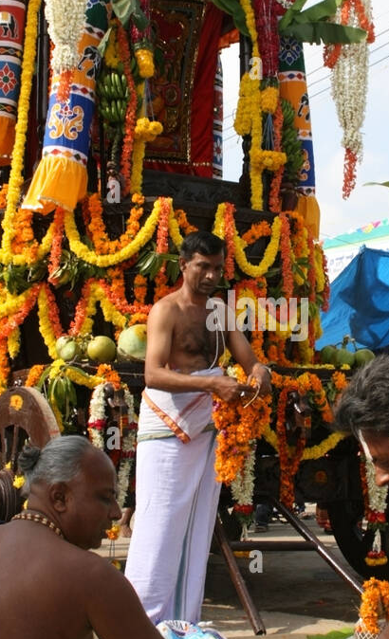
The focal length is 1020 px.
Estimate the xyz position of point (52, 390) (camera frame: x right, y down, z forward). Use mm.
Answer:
(-868, 436, 6307)

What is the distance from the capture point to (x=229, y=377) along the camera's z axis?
4.91 meters

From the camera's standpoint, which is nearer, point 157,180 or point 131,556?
point 131,556

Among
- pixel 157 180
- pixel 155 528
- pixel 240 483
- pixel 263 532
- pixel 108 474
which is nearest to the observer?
pixel 108 474

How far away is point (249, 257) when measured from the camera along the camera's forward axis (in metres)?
7.48

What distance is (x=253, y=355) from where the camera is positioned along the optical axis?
18.0ft

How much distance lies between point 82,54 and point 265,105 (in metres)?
1.39

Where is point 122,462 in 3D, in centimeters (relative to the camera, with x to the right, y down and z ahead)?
(-44, 88, 631)

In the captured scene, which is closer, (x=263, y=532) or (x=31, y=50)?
(x=31, y=50)

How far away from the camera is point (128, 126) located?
7.07 meters

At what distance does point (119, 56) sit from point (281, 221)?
1.63 m

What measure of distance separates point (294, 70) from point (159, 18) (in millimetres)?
1185

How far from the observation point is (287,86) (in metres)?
8.22

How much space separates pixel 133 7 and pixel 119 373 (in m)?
2.54

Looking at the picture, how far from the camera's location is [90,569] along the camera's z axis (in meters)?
2.64

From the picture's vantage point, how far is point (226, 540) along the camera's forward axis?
6266mm

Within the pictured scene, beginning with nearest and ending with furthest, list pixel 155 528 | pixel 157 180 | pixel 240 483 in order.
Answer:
1. pixel 155 528
2. pixel 240 483
3. pixel 157 180

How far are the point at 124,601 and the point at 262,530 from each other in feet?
33.1

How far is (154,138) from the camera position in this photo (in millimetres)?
8312

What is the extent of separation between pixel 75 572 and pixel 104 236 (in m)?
4.50

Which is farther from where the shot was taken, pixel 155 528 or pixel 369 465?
pixel 369 465

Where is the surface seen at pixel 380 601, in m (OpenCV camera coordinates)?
(1.05, 1.59, 5.64)

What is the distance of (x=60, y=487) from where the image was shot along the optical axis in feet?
9.16
